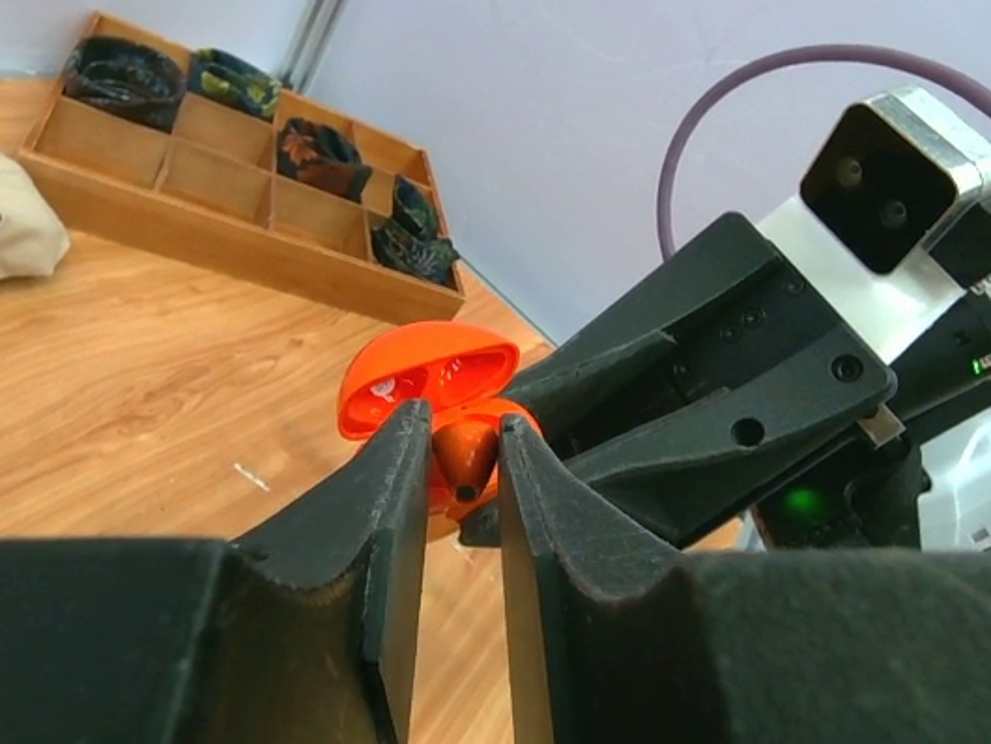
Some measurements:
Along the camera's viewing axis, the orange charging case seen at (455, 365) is 16.7 cm out.
